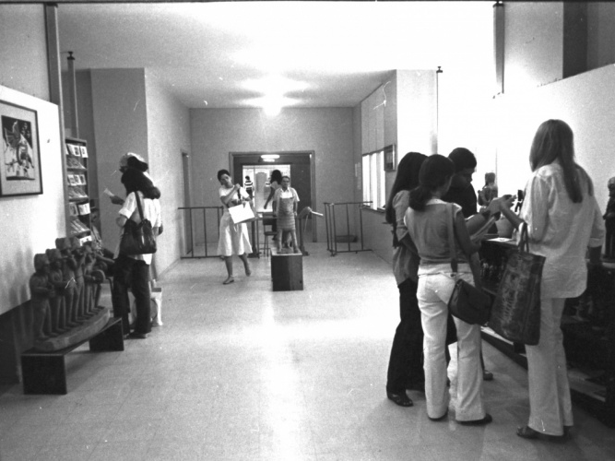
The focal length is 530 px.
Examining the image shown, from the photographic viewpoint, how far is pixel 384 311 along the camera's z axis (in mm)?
5226

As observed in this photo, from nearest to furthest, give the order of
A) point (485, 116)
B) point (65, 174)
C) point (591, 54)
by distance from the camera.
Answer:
point (591, 54) → point (65, 174) → point (485, 116)

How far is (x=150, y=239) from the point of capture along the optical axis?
428 cm

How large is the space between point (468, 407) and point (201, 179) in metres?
9.50

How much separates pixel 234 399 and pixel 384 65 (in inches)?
221

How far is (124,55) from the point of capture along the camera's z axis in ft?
21.1

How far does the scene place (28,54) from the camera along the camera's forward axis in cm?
385

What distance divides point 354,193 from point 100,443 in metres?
9.55

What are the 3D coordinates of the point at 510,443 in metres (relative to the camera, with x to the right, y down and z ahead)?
(0.94, 0.99, 2.47)

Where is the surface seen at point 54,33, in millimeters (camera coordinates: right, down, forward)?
(-1951, -1520, 4119)

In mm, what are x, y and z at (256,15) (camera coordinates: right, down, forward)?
(-473, -2008, 4973)

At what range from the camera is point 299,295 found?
6.07 m

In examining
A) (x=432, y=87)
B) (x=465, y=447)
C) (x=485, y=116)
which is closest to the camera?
(x=465, y=447)

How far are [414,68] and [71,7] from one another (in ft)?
15.6

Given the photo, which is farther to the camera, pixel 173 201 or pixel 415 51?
pixel 173 201

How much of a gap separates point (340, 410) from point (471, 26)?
4052 mm

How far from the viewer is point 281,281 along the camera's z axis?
6324 mm

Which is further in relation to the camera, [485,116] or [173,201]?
[173,201]

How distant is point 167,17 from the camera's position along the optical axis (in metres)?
4.96

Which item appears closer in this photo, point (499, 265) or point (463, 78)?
point (499, 265)

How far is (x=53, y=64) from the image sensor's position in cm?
418

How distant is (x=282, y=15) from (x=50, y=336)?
3.45 metres

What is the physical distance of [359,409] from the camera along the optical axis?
9.53 ft
